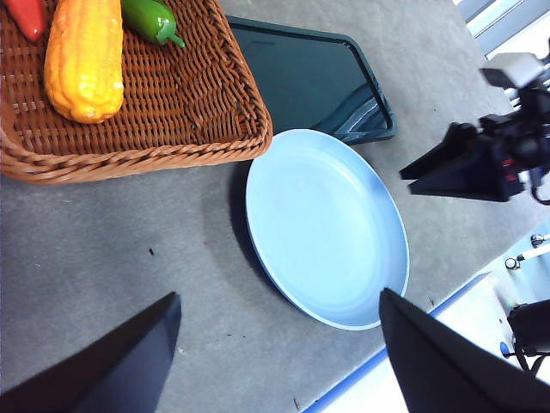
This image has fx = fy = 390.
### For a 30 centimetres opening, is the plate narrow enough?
yes

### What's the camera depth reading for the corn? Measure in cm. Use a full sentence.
The corn has a depth from the camera of 25.2 centimetres.

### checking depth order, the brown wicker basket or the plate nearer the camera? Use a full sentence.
Looking at the brown wicker basket and the plate, what sits nearer the lens is the brown wicker basket.

